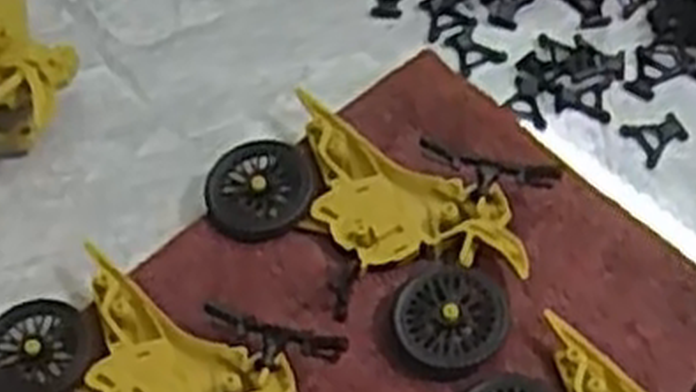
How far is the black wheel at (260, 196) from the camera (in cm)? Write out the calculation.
Endpoints: (203, 190), (316, 190)
True span ≈ 3.9 cm
Apparent span = 316 - 203 = 113 px
Focal length ≈ 1220 px
Distance = focal length · true span / apparent span = 1220 · 3.9 / 113 = 42.1 cm
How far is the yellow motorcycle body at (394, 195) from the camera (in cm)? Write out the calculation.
Endpoints: (296, 91), (527, 278)
True span ≈ 10.2 cm
Apparent span = √((527 - 296)² + (278 - 91)²) = 297 px
Distance = focal length · true span / apparent span = 1220 · 10.2 / 297 = 41.9 cm
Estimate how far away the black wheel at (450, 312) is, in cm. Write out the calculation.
Endpoints: (391, 318), (510, 318)
True span ≈ 3.9 cm
Apparent span = 510 - 391 = 119 px
Distance = focal length · true span / apparent span = 1220 · 3.9 / 119 = 40.0 cm
